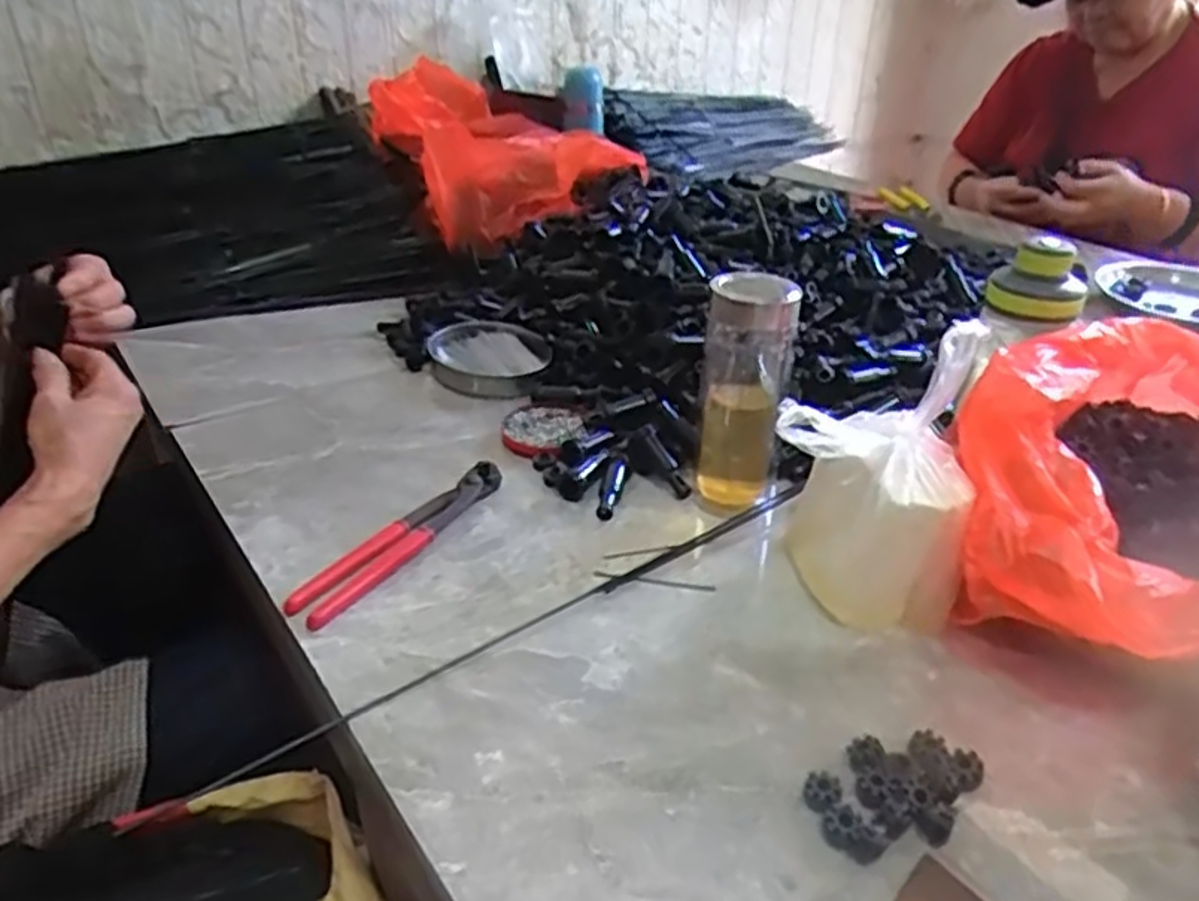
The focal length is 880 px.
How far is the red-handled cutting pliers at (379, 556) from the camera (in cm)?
63.3
